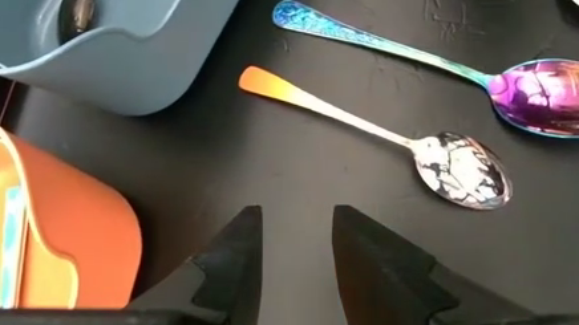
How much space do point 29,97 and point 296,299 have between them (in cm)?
25.1

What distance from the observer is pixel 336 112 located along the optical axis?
254mm

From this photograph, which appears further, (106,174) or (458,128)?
(106,174)

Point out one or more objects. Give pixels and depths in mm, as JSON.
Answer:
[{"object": "orange-handled spoon", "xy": [385, 133], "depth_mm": 247}, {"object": "iridescent spoon", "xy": [484, 80], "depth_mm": 246}]

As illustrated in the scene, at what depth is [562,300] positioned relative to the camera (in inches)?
8.68

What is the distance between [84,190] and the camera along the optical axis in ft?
0.700

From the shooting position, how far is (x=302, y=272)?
0.247 metres

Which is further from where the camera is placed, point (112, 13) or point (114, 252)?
point (112, 13)

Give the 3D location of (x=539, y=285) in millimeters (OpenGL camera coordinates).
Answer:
(123, -61, -224)

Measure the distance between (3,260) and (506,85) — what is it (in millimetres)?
332

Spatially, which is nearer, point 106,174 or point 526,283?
point 526,283

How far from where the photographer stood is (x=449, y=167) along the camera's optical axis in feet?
0.766

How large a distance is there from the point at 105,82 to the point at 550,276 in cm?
24.4

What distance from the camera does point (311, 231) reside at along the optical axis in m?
0.251

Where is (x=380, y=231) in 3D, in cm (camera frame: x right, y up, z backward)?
(1.8, -1.4, -8.9)

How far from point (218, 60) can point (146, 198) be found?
0.104 metres

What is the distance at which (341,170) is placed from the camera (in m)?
0.255

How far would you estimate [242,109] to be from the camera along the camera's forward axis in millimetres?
276
